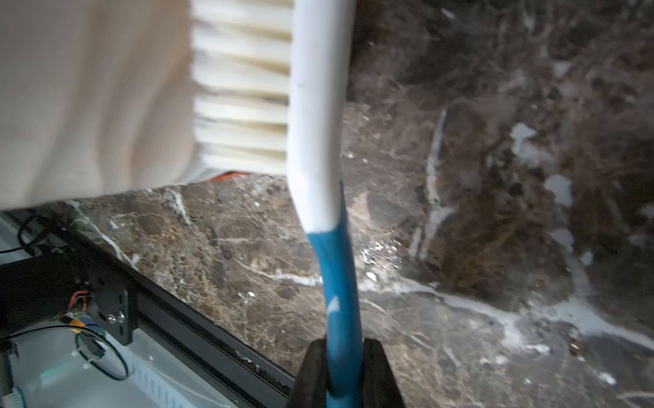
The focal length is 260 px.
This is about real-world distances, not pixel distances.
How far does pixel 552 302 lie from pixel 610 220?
0.125 feet

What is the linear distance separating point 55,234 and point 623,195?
1.547 ft

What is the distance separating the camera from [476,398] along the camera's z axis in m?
0.13

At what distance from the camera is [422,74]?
118 millimetres

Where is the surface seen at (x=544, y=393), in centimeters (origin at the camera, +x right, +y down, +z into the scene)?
(10.0, 8.1, 11.5)

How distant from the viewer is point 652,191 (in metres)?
0.09

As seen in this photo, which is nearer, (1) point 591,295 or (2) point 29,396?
(1) point 591,295

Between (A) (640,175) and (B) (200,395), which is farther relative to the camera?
(B) (200,395)

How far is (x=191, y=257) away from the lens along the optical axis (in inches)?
8.64

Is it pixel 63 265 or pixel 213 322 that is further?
pixel 63 265

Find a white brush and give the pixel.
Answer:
[319,120]

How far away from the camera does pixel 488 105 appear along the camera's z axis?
0.355ft

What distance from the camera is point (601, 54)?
89 millimetres

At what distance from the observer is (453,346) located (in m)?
0.13

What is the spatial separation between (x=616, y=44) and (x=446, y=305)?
0.386ft

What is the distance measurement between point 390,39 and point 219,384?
267 millimetres

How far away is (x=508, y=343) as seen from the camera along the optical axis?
0.391ft

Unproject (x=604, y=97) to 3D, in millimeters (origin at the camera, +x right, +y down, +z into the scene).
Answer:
(103, -37, 91)
